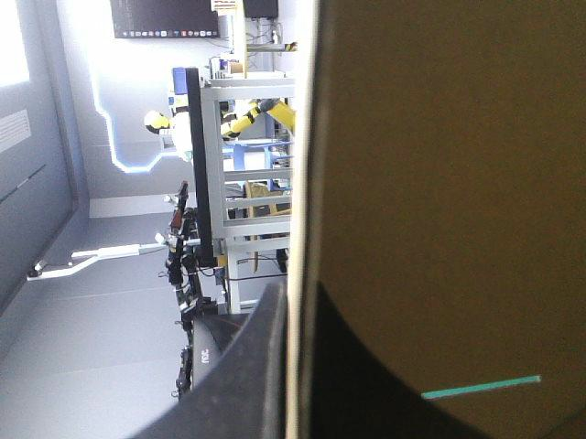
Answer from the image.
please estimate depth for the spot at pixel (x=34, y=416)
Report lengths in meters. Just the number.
3.20
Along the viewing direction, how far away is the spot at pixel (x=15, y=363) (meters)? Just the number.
3.63
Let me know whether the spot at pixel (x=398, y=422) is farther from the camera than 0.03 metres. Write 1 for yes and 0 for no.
1
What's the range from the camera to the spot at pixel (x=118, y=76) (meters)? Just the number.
5.35
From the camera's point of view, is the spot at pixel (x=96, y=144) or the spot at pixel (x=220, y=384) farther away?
spot at pixel (x=96, y=144)
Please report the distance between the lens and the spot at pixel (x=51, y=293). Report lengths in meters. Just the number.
4.43
